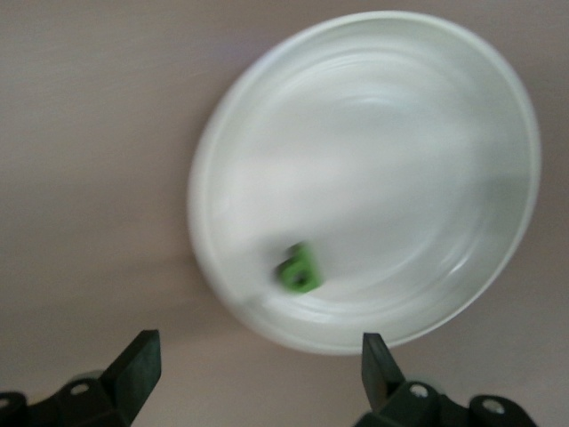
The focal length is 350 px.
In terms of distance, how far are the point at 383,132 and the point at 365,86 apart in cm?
2.9

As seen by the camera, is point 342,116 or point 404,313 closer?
point 342,116

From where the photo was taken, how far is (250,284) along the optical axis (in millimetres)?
217

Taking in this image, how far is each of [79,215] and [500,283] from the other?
0.295m

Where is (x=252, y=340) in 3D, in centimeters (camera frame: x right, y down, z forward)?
(-2.5, 9.1, 24.9)

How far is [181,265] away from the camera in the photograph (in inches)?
8.80

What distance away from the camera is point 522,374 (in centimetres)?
29.1

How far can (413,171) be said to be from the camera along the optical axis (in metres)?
0.215

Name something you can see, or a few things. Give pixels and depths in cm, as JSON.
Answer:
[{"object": "beige plate", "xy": [444, 132], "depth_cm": 20.8}]

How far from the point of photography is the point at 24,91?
180mm

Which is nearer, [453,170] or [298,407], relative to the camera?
[453,170]

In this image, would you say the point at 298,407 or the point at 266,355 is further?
the point at 298,407

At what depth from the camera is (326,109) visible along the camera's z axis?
7.74 inches

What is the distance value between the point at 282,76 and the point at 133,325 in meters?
0.187

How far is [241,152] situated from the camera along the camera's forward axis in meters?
0.192

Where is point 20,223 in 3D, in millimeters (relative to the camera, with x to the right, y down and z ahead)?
(-158, 5, 203)

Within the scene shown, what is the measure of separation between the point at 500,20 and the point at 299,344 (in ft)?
0.752

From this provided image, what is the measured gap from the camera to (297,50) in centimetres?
17.1
